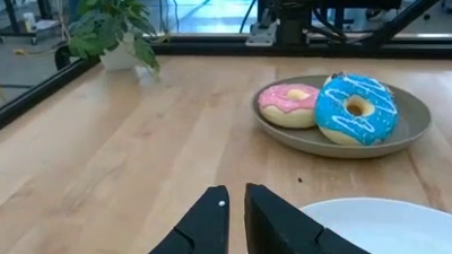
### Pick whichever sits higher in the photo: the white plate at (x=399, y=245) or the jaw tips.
the jaw tips

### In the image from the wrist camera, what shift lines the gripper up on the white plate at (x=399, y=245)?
right 5.3 in, down 4.4 in

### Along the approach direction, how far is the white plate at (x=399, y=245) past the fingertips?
4.8 in

